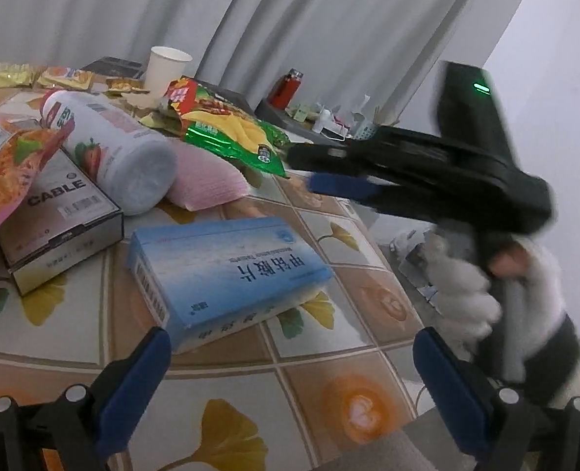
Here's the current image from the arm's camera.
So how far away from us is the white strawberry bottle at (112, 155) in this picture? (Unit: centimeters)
16.3 cm
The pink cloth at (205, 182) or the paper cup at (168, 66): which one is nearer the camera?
the pink cloth
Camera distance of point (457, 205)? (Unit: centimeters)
14.7 cm
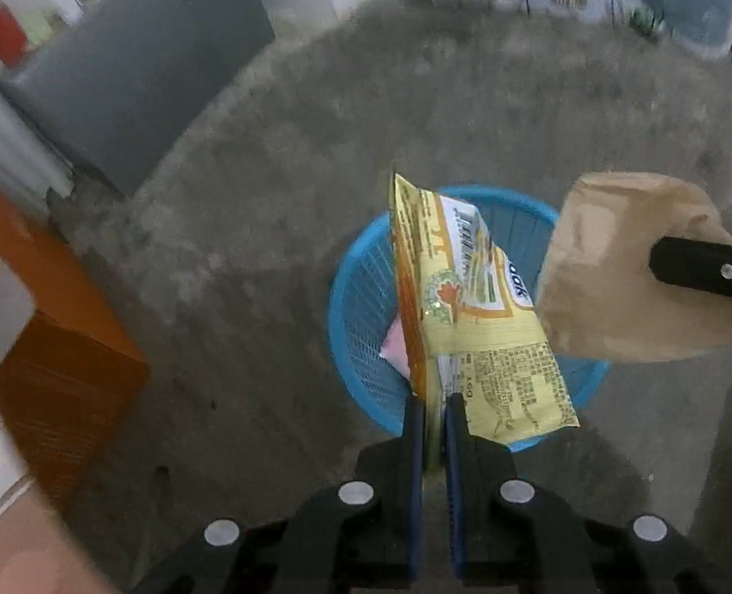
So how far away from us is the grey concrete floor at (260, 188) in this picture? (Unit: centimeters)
75.3 cm
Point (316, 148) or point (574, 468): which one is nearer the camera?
point (574, 468)
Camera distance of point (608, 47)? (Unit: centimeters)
74.8 cm
